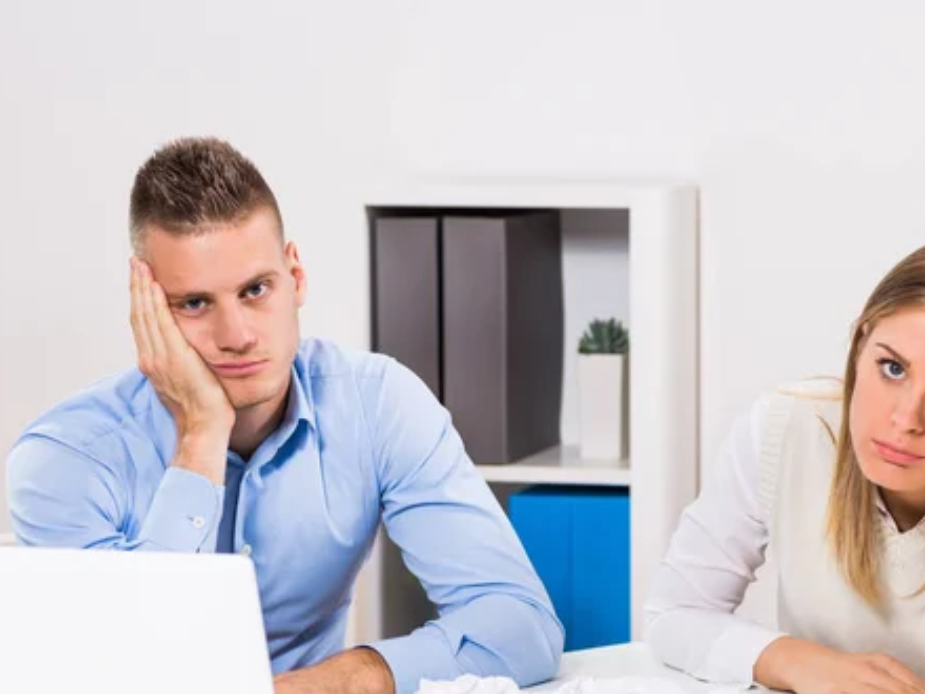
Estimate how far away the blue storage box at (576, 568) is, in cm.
322.3
